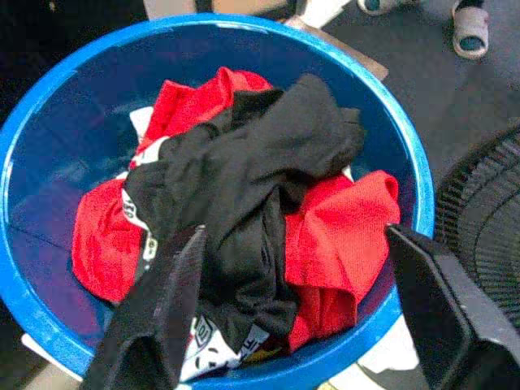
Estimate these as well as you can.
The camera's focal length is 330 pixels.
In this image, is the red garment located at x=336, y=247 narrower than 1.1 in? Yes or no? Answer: No
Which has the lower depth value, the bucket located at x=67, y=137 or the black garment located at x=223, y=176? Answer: The black garment is nearer.
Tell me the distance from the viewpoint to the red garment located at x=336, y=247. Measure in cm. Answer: It's 21.0 cm away.
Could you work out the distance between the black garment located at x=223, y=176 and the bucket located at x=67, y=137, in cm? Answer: The distance is about 16.8 cm.
